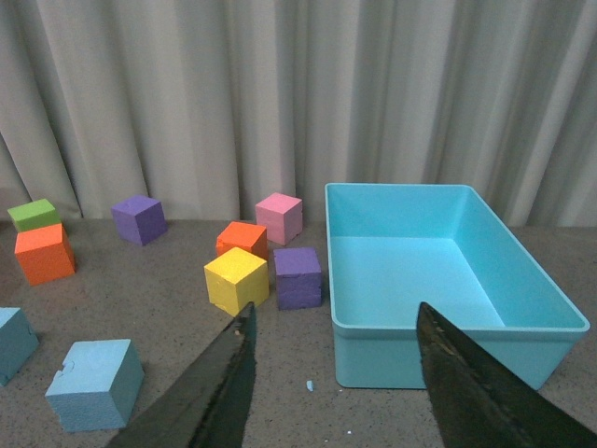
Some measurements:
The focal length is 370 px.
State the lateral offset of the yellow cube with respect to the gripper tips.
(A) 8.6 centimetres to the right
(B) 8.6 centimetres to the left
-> B
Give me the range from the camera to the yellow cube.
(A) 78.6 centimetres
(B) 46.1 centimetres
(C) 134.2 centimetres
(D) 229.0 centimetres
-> B
